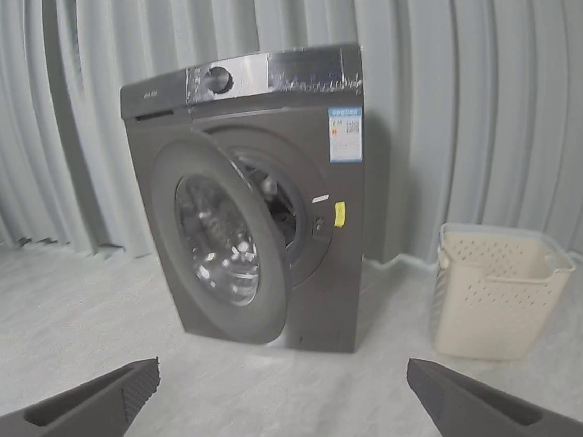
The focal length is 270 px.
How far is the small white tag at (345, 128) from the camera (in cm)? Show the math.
True size ≈ 11.3 cm
Edge pixels: (345, 108), (346, 162)
Size in the image = √((346 − 345)² + (162 − 108)²) = 54 px
Distance = focal length × true size ÷ size in the image = 270 × 11.3 ÷ 54 = 56.5 cm
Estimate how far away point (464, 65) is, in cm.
84.2
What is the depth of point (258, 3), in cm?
90.7
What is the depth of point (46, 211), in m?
1.55
